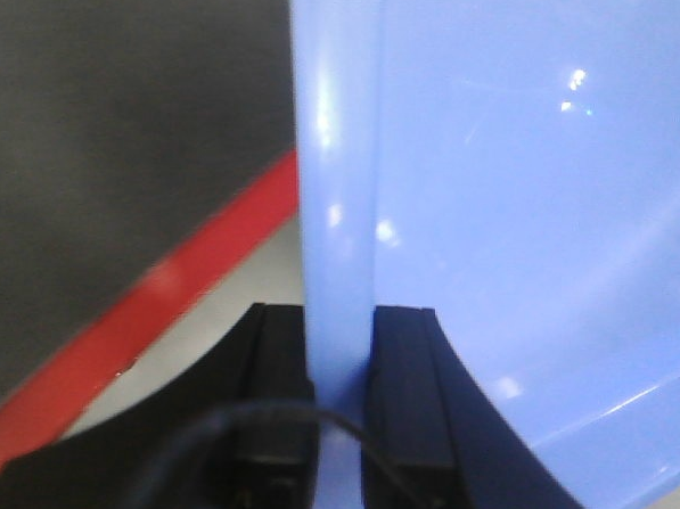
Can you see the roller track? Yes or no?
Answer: no
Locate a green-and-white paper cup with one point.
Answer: green-and-white paper cup not found
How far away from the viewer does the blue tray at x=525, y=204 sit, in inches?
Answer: 7.8 inches
